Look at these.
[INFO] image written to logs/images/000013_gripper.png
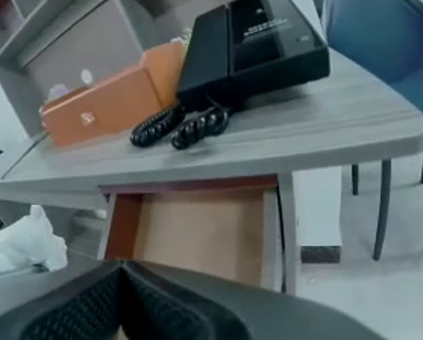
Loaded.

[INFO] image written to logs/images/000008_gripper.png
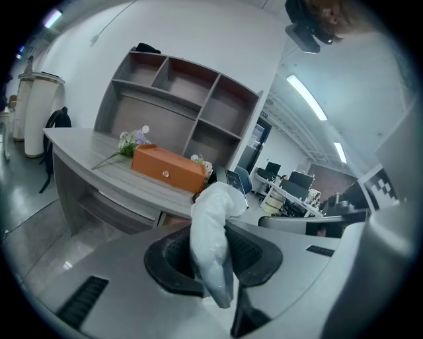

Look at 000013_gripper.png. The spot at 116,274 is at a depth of 3.7 inches.
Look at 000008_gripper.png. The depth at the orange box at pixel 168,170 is 11.3 inches.
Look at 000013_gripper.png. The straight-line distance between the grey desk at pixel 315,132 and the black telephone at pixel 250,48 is 3.6 inches.
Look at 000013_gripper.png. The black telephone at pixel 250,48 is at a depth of 7.0 inches.
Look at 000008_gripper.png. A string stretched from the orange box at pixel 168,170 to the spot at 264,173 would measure 120.7 inches.
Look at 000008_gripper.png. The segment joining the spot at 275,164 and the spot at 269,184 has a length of 25.8 inches.
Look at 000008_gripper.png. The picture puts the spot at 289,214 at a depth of 87.2 inches.
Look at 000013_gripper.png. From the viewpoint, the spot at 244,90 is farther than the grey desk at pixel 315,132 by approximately 1.3 inches.
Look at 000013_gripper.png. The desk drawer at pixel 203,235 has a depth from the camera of 10.8 inches.
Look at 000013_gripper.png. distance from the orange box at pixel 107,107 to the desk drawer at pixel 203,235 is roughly 8.0 inches
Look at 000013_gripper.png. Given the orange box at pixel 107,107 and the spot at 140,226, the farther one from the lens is the spot at 140,226.
